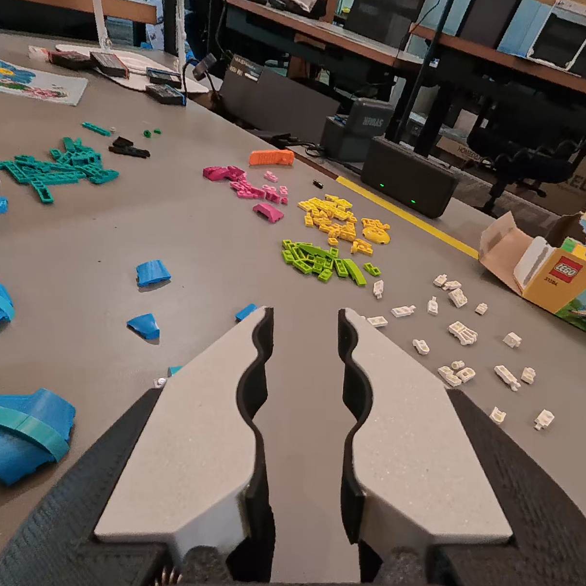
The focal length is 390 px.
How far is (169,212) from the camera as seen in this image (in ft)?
1.23

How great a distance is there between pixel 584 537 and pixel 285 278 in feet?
0.93

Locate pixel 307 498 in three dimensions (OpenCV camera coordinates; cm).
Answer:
(0.7, 10.1, 17.6)

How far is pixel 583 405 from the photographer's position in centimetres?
28.1

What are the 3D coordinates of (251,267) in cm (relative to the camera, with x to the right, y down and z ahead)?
(-3.4, -1.7, 33.2)

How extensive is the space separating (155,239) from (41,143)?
200 millimetres

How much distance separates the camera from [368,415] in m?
0.08

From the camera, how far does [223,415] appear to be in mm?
85

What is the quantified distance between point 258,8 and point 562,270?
215.3cm

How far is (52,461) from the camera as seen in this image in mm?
166

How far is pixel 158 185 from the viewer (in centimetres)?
41.3

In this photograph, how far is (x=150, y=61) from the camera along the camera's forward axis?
0.82 m

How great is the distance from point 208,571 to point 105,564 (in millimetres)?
16

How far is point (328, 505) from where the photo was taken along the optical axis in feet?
0.57

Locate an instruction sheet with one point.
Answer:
(8, 75)
